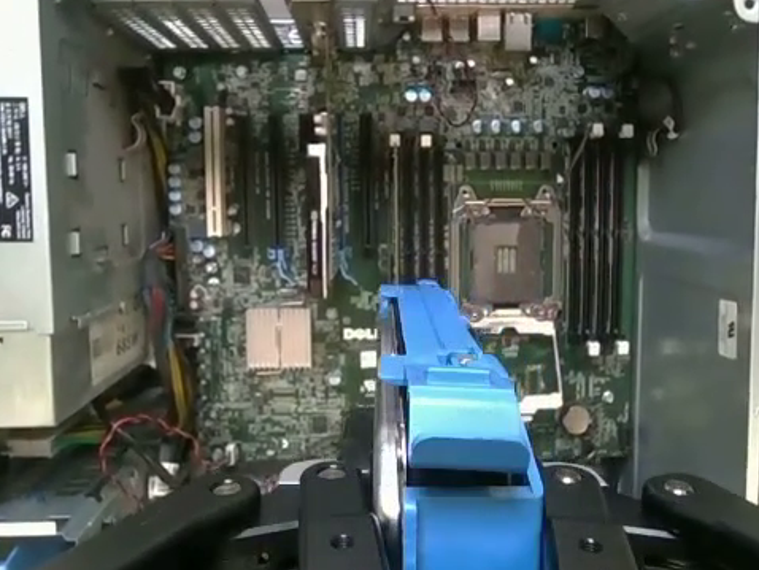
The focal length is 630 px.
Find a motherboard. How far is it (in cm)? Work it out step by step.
Pixel: (470, 167)
Endpoints: (176, 265), (632, 237)
Apparent size = √((632 - 176)² + (265 - 237)²) = 457 px
Actual size ≈ 31.2 cm
Depth = focal length × actual size / apparent size = 630 × 31.2 / 457 = 43.0 cm
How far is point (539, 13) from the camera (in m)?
0.393
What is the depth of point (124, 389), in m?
0.415
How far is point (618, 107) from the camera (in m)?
0.423
